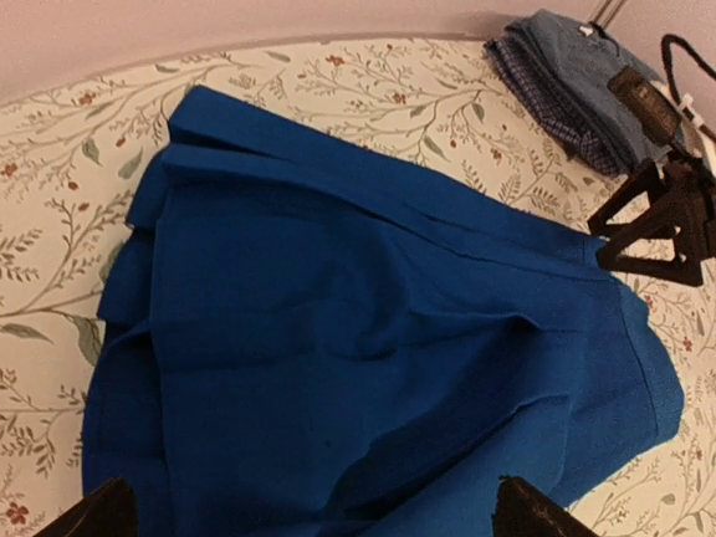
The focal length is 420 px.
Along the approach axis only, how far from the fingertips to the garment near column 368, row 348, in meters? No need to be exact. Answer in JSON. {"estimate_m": 0.13}
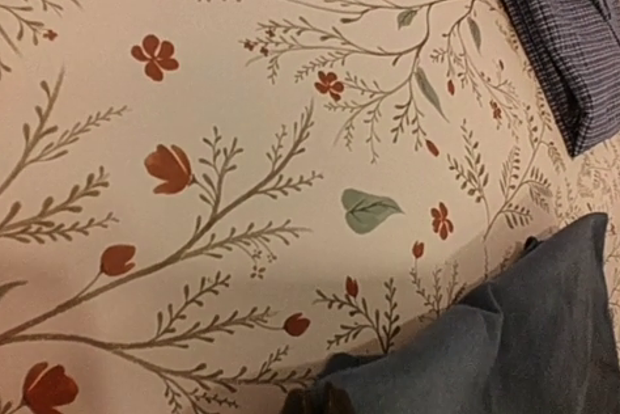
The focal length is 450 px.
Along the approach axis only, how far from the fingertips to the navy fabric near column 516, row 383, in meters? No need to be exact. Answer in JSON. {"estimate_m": 0.05}
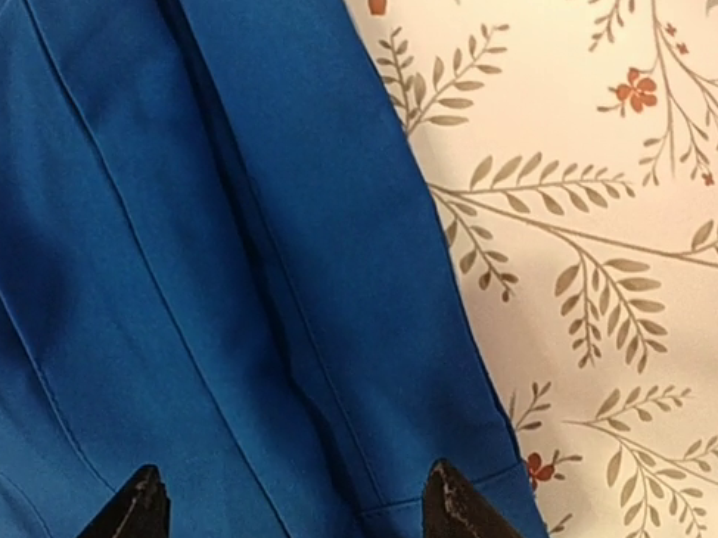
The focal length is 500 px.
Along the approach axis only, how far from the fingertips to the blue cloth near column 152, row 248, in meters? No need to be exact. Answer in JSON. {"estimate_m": 0.06}
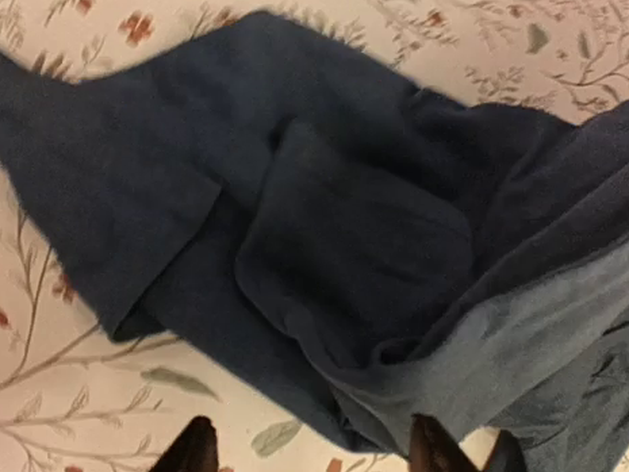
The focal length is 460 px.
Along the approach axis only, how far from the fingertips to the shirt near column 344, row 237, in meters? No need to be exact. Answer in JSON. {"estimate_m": 0.11}
